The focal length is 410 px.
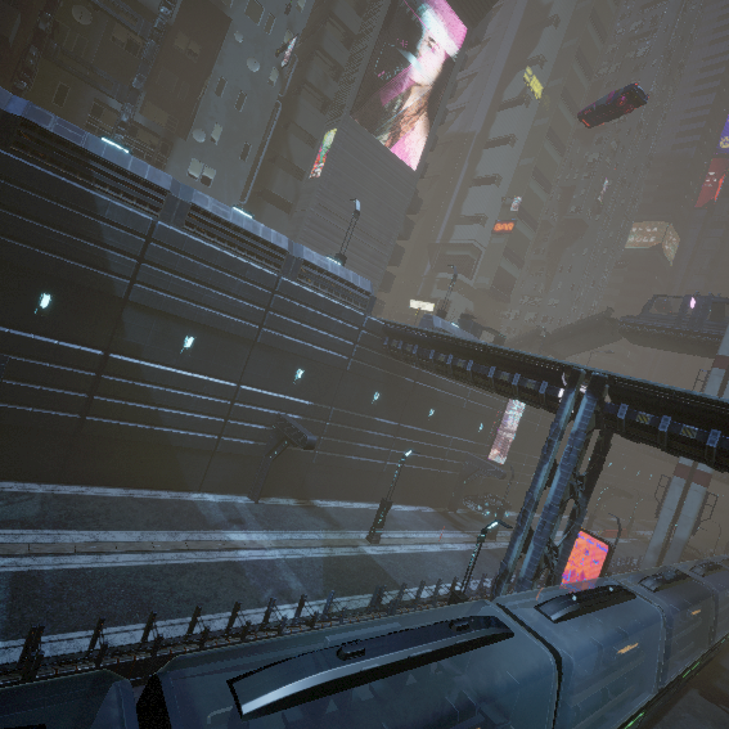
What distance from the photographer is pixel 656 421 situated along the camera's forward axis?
1380 centimetres

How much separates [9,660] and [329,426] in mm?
16724

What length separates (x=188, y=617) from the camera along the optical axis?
1323cm

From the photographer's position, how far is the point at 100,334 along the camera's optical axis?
57.8 ft

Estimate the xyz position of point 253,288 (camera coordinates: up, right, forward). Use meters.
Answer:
(3.80, -5.48, 20.64)

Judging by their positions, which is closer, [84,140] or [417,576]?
[84,140]

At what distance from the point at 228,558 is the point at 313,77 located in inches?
1406

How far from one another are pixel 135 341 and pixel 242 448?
759cm

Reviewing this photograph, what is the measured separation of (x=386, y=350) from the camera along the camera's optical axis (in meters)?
25.7

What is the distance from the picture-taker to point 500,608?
34.7 ft

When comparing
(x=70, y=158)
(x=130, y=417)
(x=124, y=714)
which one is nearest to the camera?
(x=124, y=714)

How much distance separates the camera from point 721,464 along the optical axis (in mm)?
12750

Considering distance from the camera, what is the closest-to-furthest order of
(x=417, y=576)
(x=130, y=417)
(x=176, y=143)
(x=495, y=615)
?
(x=495, y=615)
(x=130, y=417)
(x=417, y=576)
(x=176, y=143)

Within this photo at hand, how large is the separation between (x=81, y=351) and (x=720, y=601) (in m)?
34.4

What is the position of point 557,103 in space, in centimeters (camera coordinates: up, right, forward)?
(3650, 2701, 5585)

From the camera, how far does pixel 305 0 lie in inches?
1207

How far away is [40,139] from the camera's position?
1530 cm

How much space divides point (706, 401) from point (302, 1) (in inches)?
1456

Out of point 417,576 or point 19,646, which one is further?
point 417,576

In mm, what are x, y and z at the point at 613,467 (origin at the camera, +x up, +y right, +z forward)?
(-13768, 33523, 54372)

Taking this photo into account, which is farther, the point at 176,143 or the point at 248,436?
the point at 176,143

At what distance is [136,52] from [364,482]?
1270 inches

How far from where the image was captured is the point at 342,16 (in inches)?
1333
